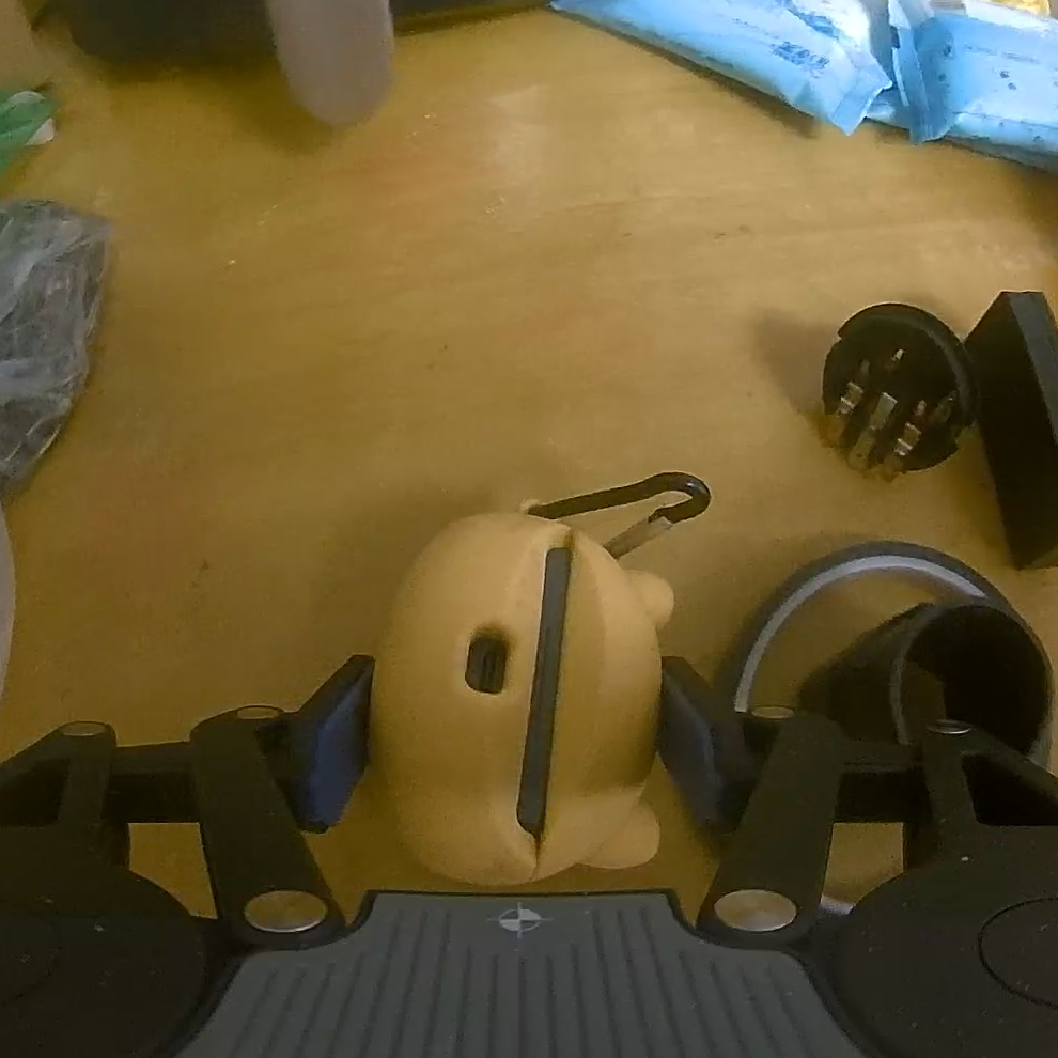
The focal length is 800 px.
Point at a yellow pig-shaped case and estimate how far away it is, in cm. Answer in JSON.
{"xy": [526, 690], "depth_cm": 11.6}
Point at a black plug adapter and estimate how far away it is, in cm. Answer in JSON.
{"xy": [895, 395], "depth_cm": 17.3}
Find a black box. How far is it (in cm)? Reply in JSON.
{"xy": [1044, 444], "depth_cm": 16.3}
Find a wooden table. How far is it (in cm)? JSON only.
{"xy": [419, 294], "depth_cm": 21.4}
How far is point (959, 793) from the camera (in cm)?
7.2
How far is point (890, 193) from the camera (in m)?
0.227
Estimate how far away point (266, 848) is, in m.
0.068
